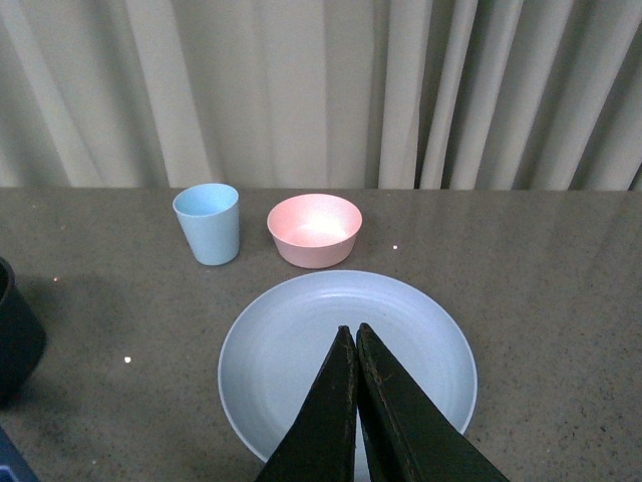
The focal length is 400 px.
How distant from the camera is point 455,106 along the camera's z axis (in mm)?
589

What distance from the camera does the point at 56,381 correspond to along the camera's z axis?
1.212 feet

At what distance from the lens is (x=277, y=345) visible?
388mm

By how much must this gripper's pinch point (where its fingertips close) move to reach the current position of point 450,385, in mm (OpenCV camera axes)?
(105, 99, 246)

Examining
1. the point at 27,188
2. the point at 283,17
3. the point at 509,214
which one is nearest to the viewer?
the point at 283,17

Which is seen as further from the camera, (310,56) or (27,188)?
(27,188)

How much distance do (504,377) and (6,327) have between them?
0.446 meters

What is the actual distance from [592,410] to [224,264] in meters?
0.409

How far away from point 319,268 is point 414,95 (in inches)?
10.81

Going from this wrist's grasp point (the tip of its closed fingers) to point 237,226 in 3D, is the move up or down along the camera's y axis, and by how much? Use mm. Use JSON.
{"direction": "up", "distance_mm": 46}

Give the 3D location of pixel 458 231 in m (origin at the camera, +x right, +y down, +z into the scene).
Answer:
(0.194, -0.020, 0.562)

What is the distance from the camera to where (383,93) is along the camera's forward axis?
584 mm

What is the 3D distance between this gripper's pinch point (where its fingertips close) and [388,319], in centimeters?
32.7

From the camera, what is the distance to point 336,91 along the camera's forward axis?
1.846ft

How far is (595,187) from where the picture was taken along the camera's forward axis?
0.653 meters

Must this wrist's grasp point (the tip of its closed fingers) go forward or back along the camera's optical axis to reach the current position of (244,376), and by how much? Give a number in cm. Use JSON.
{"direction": "forward", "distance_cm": 25.4}

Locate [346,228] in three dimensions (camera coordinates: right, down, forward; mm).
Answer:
(33, -23, 526)

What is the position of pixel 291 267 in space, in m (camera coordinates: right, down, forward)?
(-0.037, 0.027, 0.500)

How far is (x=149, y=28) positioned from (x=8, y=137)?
0.332 metres

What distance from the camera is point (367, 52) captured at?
0.547m

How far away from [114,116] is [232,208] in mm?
300

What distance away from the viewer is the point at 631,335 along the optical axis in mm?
406

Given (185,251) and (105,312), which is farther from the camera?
(185,251)

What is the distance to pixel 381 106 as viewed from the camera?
595mm

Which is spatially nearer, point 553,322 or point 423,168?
point 553,322

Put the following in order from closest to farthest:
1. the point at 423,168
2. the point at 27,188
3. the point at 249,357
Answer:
the point at 249,357 → the point at 423,168 → the point at 27,188
